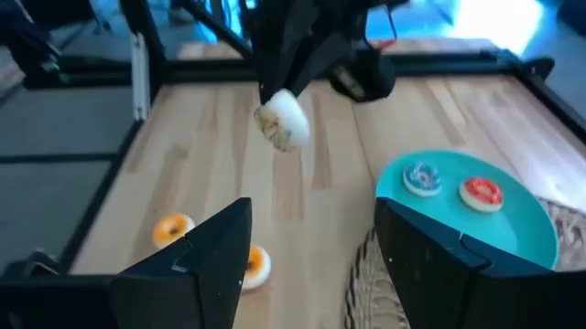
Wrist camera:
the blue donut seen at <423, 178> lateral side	right
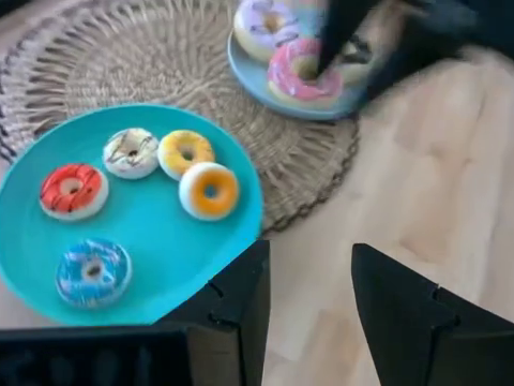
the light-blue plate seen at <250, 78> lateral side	left
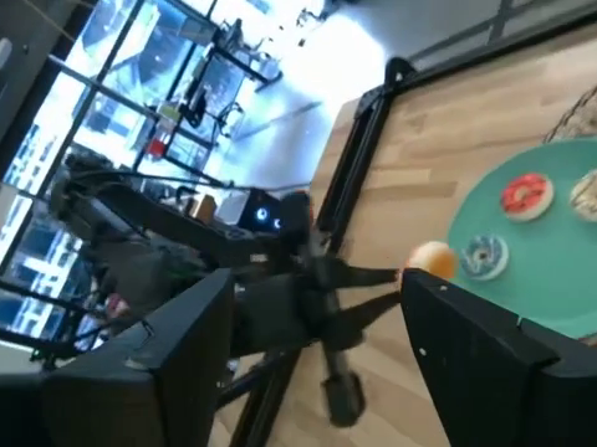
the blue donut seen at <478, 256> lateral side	right
